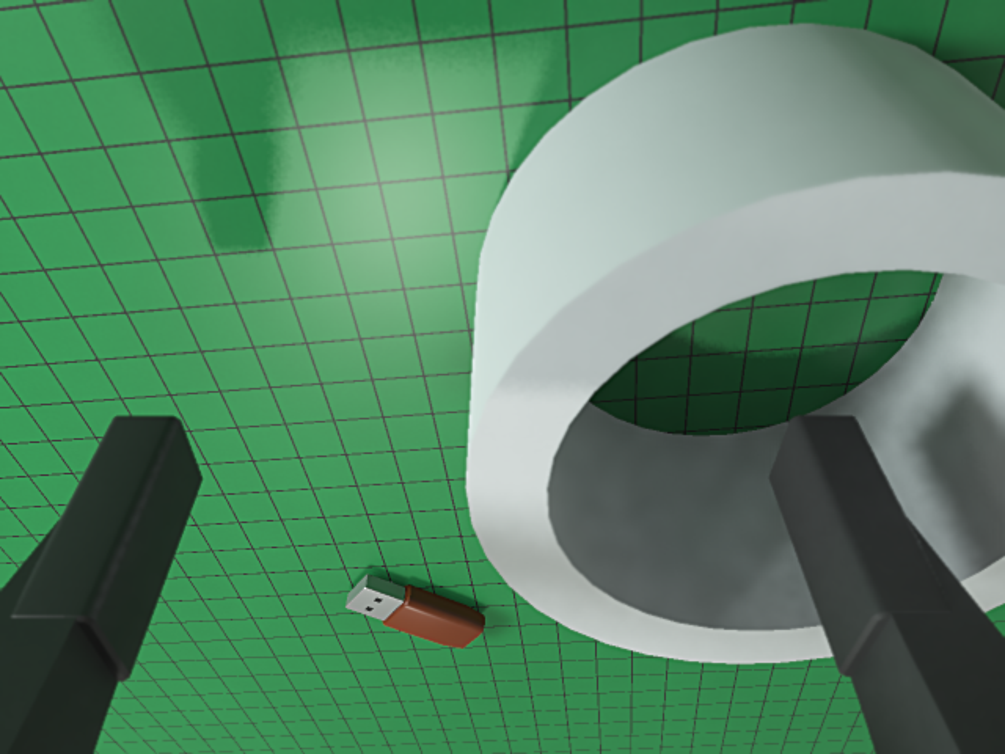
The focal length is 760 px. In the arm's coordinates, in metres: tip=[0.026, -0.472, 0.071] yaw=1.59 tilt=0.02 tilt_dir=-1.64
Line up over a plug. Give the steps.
Plug: at (416, 611)
Spot straight below the gripper: (491, 308)
Offset right in the picture ≈ -0.020 m
Offset up in the picture ≈ -0.097 m
Picture right, in the arm's axes = (cos(yaw), sin(yaw)) = (cos(1.59), sin(1.59)) = (-0.019, 1.000)
Picture up, in the arm's axes = (-sin(yaw), cos(yaw)) = (-1.000, -0.019)
Move = offset right × picture right + offset up × picture up = -0.020 × (-0.019, 1.000) + (-0.097) × (-1.000, -0.019) = (0.097, -0.018) m
Goal = tip + move = (0.026, -0.472) + (0.097, -0.018) = (0.123, -0.490) m
Distance to move = √(0.097² + (-0.018)²) = 0.099 m
Lined up before moving (within 0.02 m)? 0.099 ≥ 0.02, so no
